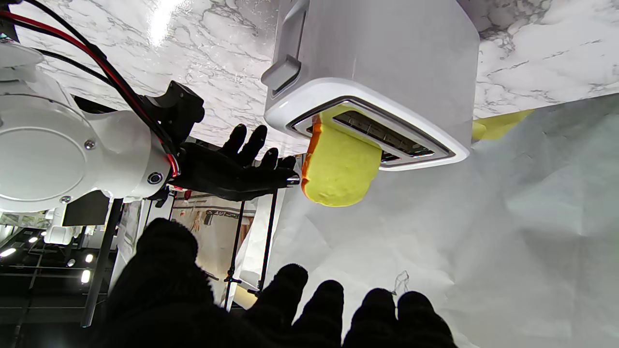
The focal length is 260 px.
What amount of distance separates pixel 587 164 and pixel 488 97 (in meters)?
0.41

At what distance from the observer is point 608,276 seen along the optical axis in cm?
52.5

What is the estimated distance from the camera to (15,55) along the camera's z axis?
170 mm

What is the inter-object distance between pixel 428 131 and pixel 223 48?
357mm

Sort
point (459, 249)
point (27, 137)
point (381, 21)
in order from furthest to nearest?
point (459, 249)
point (381, 21)
point (27, 137)

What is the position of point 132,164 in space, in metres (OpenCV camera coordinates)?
(-0.143, -0.017, 0.219)

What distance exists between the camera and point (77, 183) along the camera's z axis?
0.18m

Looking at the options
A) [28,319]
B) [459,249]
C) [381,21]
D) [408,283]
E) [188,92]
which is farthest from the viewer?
[28,319]

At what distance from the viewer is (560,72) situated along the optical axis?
1.192 ft

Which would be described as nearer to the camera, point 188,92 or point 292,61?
point 292,61

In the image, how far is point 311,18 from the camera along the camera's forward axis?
214mm

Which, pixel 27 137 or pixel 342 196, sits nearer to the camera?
pixel 27 137

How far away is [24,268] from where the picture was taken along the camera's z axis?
5.08 m

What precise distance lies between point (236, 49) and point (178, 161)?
0.26 meters

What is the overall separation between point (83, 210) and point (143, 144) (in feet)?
3.43

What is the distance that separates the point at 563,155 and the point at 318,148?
741mm

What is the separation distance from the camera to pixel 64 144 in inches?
6.53

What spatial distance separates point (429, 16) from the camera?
0.23 metres

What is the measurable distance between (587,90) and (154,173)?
0.60m

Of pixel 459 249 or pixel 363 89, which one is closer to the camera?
pixel 363 89

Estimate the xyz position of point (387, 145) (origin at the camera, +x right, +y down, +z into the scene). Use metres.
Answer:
(0.094, -0.045, 0.299)

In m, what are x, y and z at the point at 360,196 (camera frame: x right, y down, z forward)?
(0.070, 0.015, 0.331)

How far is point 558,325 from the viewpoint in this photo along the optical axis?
21.45 inches
